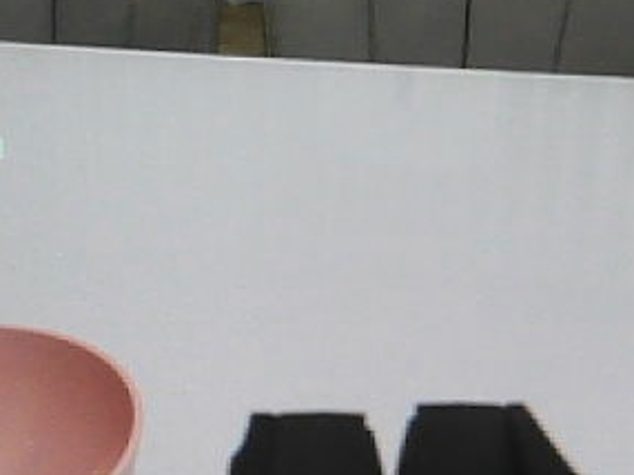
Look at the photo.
The spot at (x=417, y=398) appears at a camera distance of 467 millimetres.
Of the spot at (x=98, y=109) and the spot at (x=295, y=12), the one sitting further away is the spot at (x=295, y=12).
From the viewpoint of this photo, the spot at (x=211, y=152) is 721 millimetres away.
